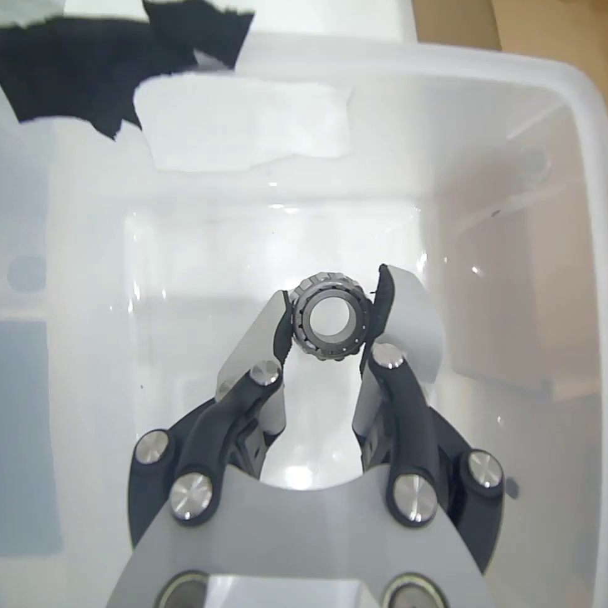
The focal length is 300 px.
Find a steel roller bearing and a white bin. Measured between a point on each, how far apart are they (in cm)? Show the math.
Steel roller bearing: pixel (322, 286), depth: about 11.9 cm
White bin: pixel (477, 177), depth: about 13.5 cm
Offset in the image plane: about 8.9 cm
Depth offset = 13.5 - 11.9 = 1.6 cm
Straight-line distance = sqrt(offset in the image plane^2 + depth offset^2) = sqrt(8.9^2 + 1.6^2) = 9.0 cm
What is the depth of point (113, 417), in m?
0.152
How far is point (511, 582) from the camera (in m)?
0.128
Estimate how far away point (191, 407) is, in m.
0.158
